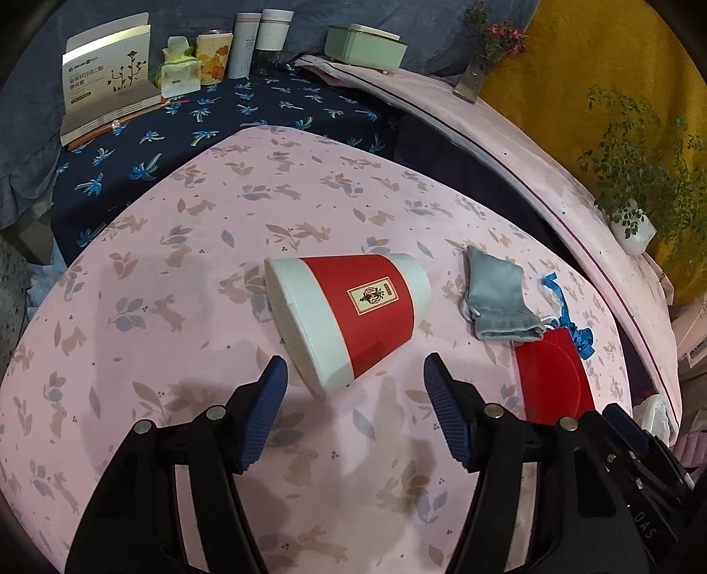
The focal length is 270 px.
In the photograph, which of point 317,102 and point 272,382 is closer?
point 272,382

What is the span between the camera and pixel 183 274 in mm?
161

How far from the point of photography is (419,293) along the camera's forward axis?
0.157 m

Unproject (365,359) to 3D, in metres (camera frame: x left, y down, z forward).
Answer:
(-0.006, 0.038, 0.139)

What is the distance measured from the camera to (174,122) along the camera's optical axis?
0.996ft

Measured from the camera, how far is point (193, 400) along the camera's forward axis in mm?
119

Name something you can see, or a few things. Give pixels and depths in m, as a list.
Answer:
- pink tablecloth (176, 264): 0.164 m
- grey pouch (499, 304): 0.208 m
- blue tape measure (583, 341): 0.213 m
- red envelope (552, 379): 0.162 m
- paper cup (353, 313): 0.134 m

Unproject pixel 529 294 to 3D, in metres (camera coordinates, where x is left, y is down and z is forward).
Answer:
(-0.187, 0.009, 0.248)

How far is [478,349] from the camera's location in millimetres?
187

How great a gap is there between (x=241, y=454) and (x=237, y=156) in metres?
0.294

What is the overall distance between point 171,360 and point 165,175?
10.25 inches

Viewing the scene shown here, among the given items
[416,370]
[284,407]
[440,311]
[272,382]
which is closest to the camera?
[272,382]

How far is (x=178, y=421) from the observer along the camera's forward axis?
11.0cm

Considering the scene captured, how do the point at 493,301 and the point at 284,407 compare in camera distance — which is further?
the point at 493,301

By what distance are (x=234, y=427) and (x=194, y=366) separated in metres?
0.081

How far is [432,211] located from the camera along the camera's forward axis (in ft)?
0.900

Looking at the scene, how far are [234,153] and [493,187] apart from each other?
44.4 cm

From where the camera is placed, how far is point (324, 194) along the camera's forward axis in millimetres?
248
